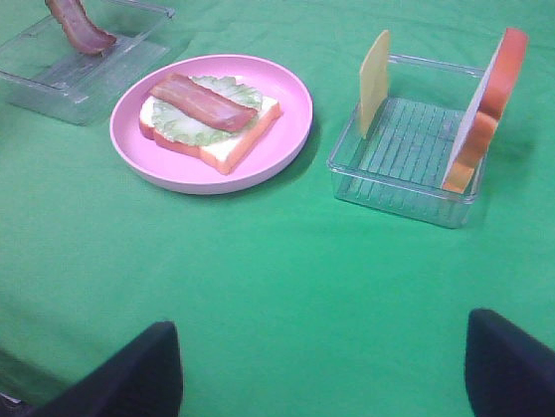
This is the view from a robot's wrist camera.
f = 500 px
<question>Euclidean distance, fingertips → the bread slice at (223, 154) in centimeters?</question>
<answer>About 39 cm from the bread slice at (223, 154).</answer>
<question>Could you tell me the side and height adjustment to line the gripper up with the bacon at (201, 104) in centimeters?</question>
<answer>11 cm to the left and 0 cm up, roughly.</answer>
<question>how far do my fingers have to go to hit the cheese slice at (373, 75), each way
Measure in centimeters.</question>
<answer>7 cm to the right, 3 cm up and 43 cm forward in the gripper frame.</answer>
<question>fingers to the plate at (174, 171) how far
Measure in centimeters.</question>
<answer>Around 41 cm, I'd say.</answer>
<question>How far ahead of your fingertips is the bacon at (201, 104), counting only the way the gripper faces in centimeters?</question>
<answer>Looks like 42 cm.</answer>
